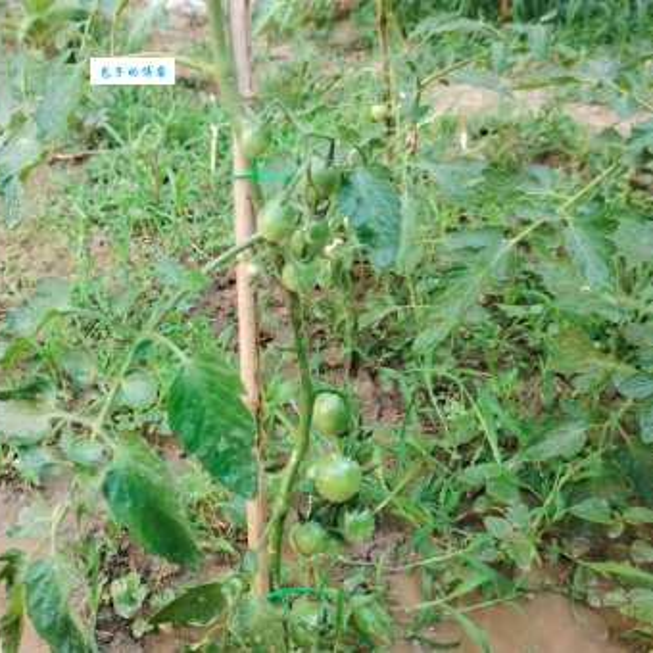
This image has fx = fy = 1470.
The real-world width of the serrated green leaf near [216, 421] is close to 4.9 centimeters.
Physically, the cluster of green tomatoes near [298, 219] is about 11.8 centimeters in length.
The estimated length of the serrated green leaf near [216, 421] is 9.8 centimeters.
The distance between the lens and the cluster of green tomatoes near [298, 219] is 107.9 centimeters.
